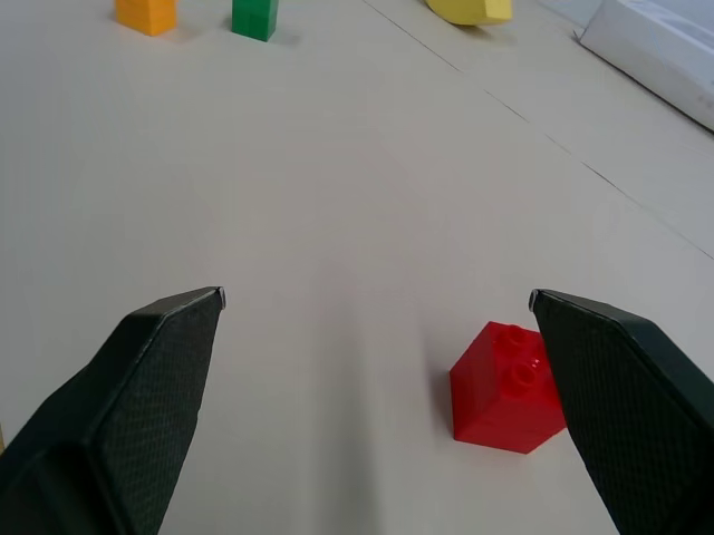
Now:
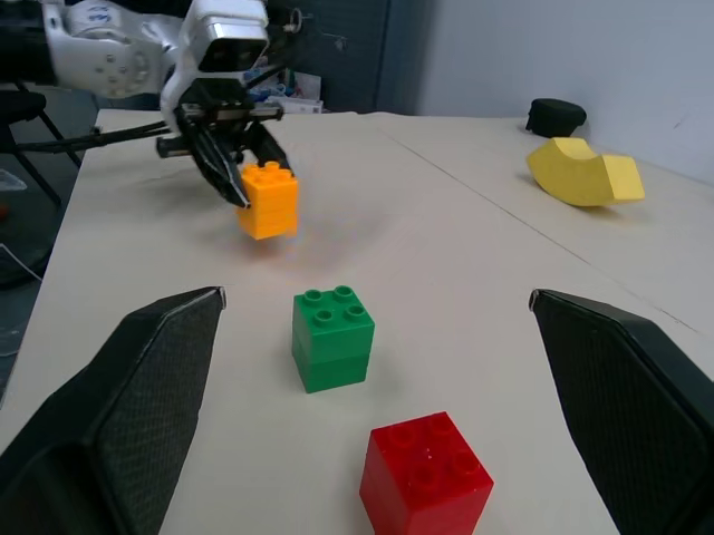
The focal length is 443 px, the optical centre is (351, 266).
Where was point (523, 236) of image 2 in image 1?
[407, 45]
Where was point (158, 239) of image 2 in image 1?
[43, 18]
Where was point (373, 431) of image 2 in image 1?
moved
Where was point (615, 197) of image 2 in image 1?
[487, 15]
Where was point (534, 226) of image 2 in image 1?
[417, 38]
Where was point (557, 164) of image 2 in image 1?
out of view
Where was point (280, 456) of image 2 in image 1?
[214, 183]
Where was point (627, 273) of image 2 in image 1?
[488, 79]
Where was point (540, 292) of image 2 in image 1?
on the gripper
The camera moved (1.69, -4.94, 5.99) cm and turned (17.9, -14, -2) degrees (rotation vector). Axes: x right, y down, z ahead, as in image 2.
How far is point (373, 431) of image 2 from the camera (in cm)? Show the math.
In image 1: it moved, so can't triangulate
Depth by eye: about 15.5 cm
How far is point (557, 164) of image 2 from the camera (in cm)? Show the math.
In image 1: out of view, so can't triangulate
Depth by eye: about 49.9 cm
